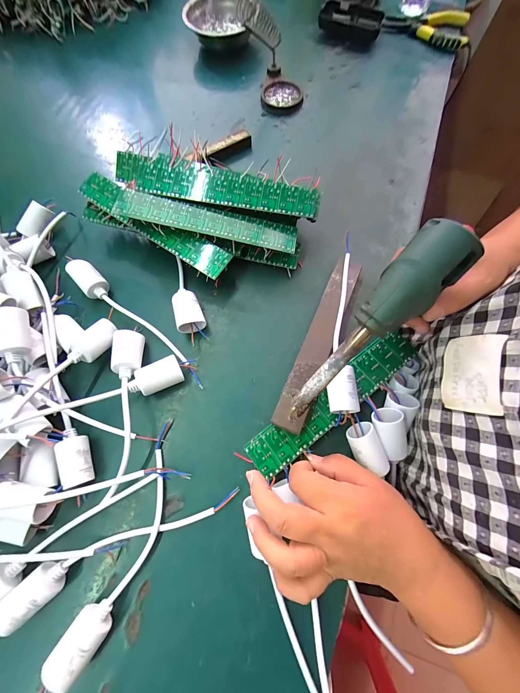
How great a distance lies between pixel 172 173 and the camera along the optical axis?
0.32 m

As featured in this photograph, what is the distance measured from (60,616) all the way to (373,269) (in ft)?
1.55

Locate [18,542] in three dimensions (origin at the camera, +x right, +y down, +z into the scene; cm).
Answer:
(-21.1, 17.2, 24.2)

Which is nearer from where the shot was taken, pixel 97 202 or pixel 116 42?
pixel 97 202

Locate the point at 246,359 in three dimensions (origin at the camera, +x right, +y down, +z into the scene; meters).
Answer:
(-0.015, 0.014, 0.312)

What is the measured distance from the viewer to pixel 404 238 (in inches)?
14.09

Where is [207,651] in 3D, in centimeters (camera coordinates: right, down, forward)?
(-4.4, 25.7, 23.3)

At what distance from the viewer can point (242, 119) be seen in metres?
0.42

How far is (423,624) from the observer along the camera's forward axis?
0.652 feet

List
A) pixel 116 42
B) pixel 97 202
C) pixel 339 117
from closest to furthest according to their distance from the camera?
pixel 97 202 < pixel 339 117 < pixel 116 42

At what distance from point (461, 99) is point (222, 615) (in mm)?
1053

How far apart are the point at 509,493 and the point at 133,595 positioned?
1.003ft

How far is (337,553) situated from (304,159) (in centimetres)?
49.0

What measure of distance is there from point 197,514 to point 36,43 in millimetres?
806

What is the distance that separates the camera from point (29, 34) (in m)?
0.49

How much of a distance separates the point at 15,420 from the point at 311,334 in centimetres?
28.1

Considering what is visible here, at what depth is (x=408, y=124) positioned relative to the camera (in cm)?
40.0

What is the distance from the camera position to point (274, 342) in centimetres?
31.5

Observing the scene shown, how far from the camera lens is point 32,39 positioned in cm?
48.9

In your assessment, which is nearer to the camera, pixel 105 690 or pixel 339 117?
pixel 105 690

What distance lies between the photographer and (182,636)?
9.32 inches

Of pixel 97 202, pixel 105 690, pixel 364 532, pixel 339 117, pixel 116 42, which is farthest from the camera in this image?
pixel 116 42

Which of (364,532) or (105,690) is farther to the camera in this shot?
(105,690)
